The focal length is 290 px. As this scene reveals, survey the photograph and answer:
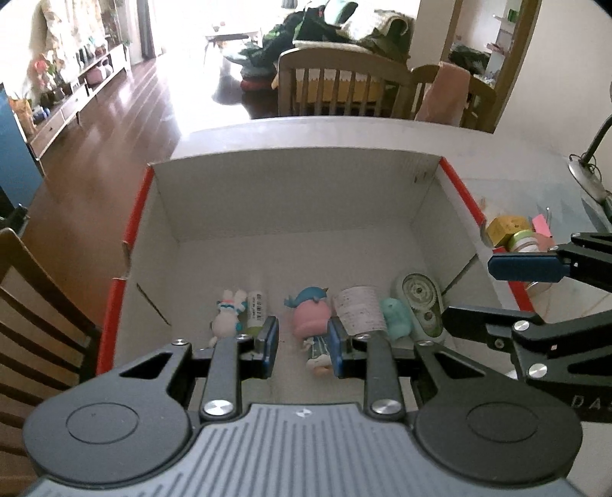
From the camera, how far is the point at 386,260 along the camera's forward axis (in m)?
0.30

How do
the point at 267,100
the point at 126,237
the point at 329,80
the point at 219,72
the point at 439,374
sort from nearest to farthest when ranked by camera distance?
the point at 439,374 < the point at 126,237 < the point at 329,80 < the point at 267,100 < the point at 219,72

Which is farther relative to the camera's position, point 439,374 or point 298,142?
point 298,142

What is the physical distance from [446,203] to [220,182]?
0.21 metres

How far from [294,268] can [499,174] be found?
449mm

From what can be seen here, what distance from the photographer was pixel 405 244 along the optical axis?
310 mm

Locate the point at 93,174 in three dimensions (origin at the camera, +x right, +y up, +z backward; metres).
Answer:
(-1.427, 0.546, -1.508)

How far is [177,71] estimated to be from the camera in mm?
2615

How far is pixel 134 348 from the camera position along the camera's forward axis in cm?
15.3

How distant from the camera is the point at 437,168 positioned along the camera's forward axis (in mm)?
255

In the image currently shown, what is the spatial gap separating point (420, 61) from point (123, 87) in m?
3.10

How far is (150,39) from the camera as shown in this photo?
2.86 meters

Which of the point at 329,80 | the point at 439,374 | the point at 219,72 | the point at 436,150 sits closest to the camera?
the point at 439,374

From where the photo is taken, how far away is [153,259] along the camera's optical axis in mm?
208

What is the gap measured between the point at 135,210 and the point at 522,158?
0.75 metres

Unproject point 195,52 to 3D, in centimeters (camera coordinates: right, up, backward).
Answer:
(-149.7, 282.2, -304.1)

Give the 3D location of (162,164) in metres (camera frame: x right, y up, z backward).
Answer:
(-0.118, 0.076, -0.212)

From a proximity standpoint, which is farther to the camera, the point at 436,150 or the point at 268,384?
the point at 436,150

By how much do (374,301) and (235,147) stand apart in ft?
1.02

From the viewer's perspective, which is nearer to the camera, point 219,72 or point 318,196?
point 318,196

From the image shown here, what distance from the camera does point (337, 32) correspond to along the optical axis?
1676 millimetres

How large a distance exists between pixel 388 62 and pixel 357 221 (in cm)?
75.1

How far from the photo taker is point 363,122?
0.47 m
